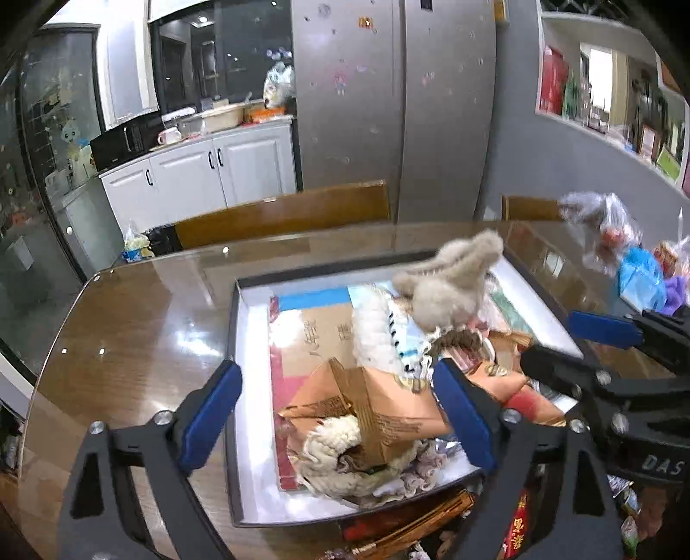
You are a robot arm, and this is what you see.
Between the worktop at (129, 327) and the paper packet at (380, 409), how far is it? 31.3 centimeters
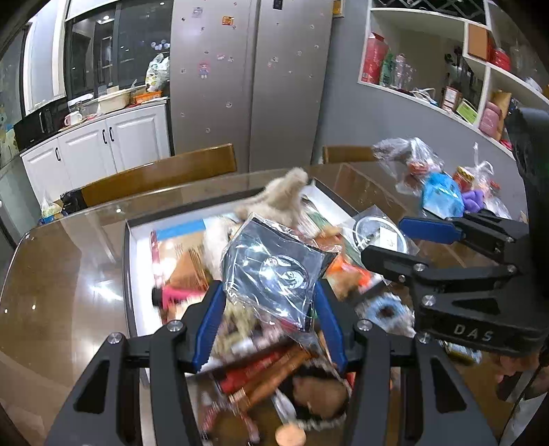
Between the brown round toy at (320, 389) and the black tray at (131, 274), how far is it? 22.6 centimeters
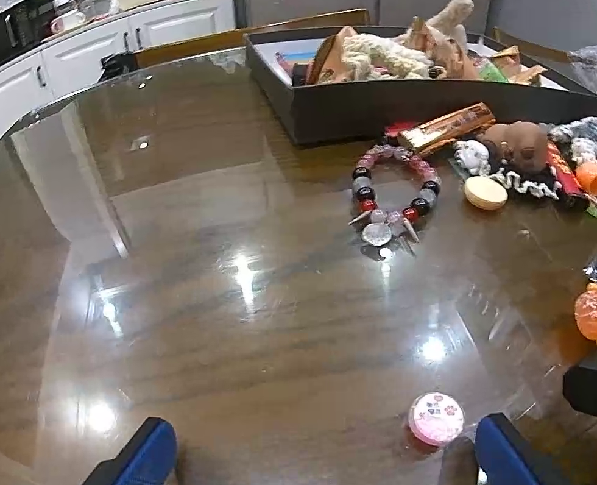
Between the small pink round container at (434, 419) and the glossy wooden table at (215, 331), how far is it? 9.0 centimeters
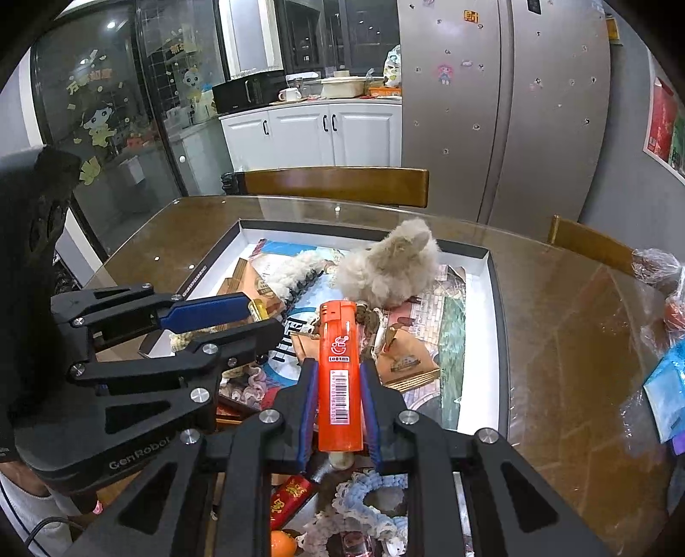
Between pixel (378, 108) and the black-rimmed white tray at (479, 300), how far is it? 143.0 centimeters
